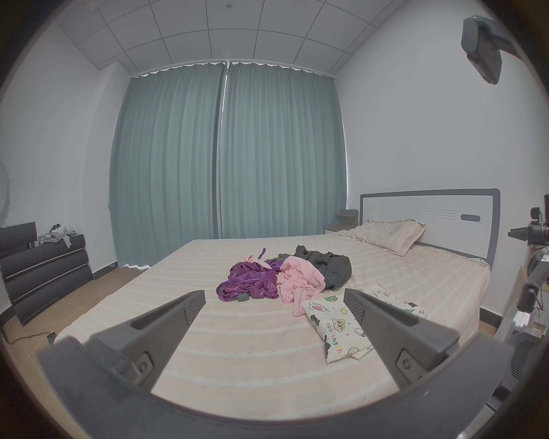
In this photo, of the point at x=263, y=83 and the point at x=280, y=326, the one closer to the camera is the point at x=280, y=326.
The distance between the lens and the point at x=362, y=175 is 1.64 m.
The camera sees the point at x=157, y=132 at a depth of 1.40 m.
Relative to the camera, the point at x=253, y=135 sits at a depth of 1.67 m.
